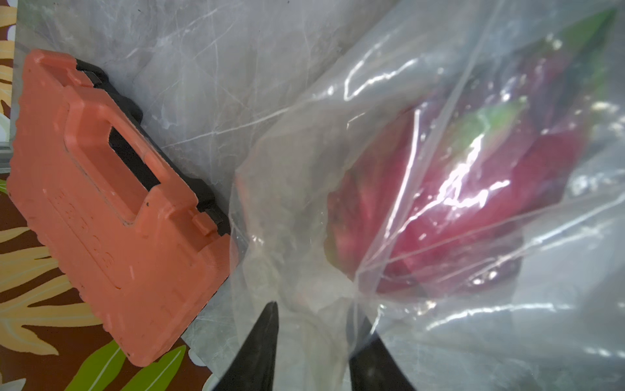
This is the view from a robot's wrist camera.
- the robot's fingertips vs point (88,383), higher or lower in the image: higher
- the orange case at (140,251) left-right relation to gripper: left
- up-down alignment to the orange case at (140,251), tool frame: down 4.4 cm
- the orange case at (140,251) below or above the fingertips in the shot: above
